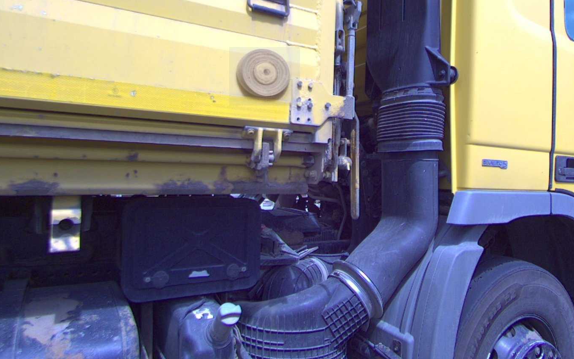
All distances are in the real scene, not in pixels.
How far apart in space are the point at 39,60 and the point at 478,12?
1392 millimetres

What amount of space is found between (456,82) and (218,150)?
90 centimetres

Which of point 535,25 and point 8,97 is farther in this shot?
point 535,25

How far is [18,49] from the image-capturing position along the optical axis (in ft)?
3.76

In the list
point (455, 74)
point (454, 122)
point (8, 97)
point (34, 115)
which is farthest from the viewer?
point (455, 74)

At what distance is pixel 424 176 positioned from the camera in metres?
1.59

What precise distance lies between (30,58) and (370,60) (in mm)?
1260

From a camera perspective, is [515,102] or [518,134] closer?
[518,134]

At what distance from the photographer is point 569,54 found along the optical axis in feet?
6.26

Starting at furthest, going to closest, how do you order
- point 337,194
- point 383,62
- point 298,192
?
point 298,192 → point 337,194 → point 383,62

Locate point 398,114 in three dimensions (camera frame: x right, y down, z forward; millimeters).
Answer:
(432, -242, 1587)

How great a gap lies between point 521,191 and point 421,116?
57 cm

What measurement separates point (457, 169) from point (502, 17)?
58 centimetres

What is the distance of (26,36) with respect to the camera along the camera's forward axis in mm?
1162

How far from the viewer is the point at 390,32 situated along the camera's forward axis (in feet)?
5.62

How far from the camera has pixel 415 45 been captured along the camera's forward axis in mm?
1609

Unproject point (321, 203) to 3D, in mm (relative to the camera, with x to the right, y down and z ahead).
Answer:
(234, 152, 2772)

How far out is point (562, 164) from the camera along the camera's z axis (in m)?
1.96

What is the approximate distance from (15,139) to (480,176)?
1.48 m

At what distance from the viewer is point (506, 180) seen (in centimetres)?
173

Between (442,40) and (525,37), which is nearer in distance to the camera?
(442,40)

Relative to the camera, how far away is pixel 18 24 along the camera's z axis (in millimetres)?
1140

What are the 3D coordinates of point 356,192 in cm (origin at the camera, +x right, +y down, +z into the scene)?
(36, 6, 213)
